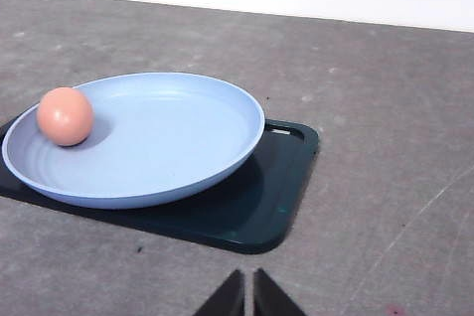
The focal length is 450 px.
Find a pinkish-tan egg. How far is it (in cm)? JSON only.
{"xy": [65, 111], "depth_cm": 35.2}
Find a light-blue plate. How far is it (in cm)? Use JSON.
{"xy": [171, 133], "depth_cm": 38.7}
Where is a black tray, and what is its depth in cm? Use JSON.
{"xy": [243, 215], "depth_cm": 30.9}
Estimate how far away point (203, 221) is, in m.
0.302
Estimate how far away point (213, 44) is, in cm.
59.6
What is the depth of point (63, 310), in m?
0.249
